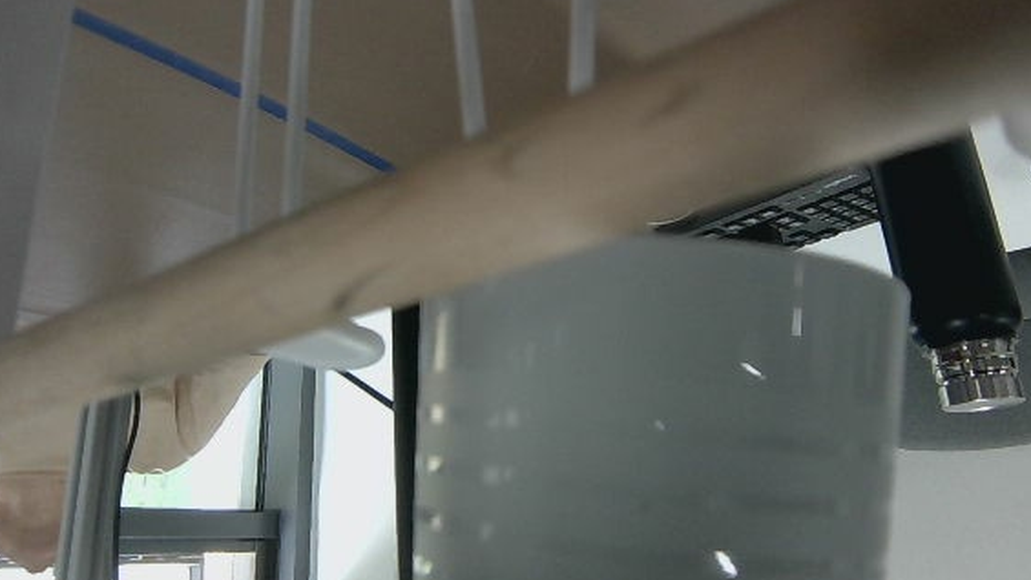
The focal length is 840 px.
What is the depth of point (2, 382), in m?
0.118
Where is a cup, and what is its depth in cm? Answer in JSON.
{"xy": [661, 414], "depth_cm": 10.4}
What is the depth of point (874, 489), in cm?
11.5
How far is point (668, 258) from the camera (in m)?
0.108
